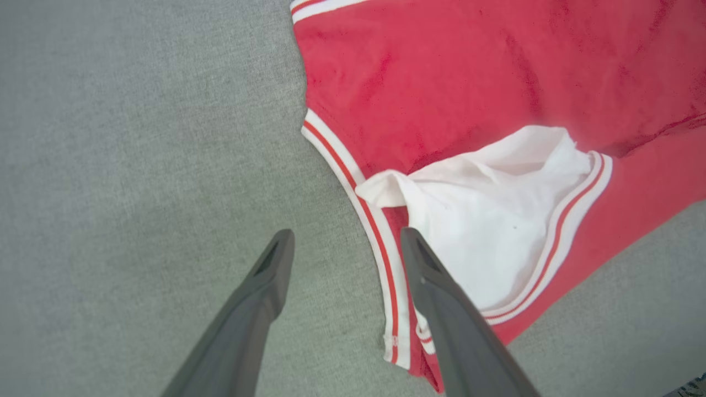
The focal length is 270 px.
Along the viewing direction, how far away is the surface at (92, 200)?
~19.8 cm
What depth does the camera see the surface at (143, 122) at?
~20.6 cm
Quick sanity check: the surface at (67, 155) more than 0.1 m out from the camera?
Yep
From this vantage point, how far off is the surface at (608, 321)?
~18.9 cm
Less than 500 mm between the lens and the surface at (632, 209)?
Yep
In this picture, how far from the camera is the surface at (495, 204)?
~18.2 cm
